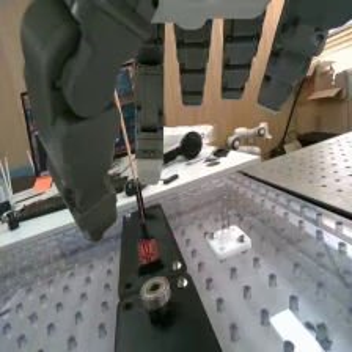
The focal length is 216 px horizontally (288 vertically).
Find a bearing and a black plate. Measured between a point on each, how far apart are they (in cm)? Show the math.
Bearing: at (156, 293), depth ~ 16.3 cm
Black plate: at (178, 318), depth ~ 16.0 cm
Difference in the image plane ~ 2.1 cm
Depth difference = 16.3 - 16.0 = 0.3 cm
Straight-line distance = sqrt(difference in the image plane**2 + depth difference**2) = sqrt(2.1**2 + 0.3**2) = 2.1 cm
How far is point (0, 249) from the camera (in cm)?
62.9
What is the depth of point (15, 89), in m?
2.286
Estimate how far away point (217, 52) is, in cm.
262.0
